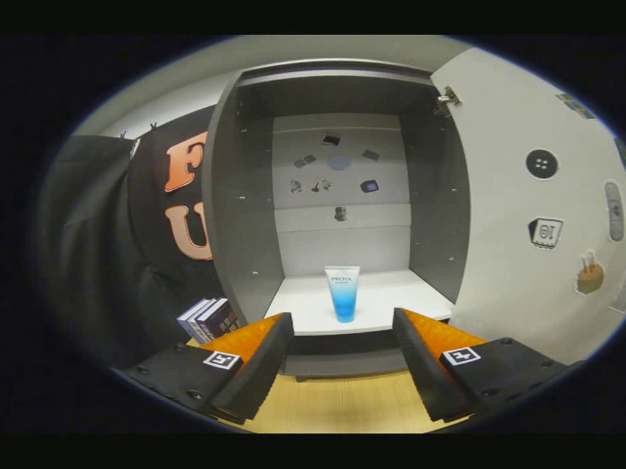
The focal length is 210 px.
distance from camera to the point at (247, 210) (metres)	0.386
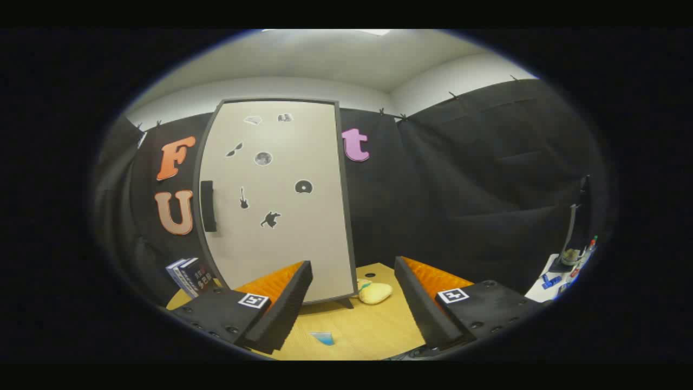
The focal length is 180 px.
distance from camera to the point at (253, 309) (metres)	0.059
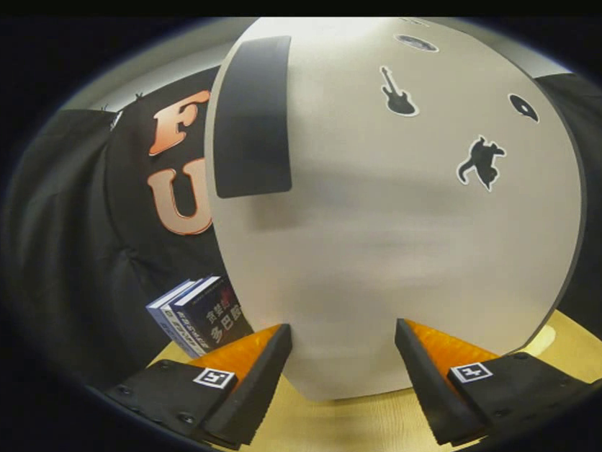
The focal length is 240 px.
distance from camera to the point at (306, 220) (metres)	0.135
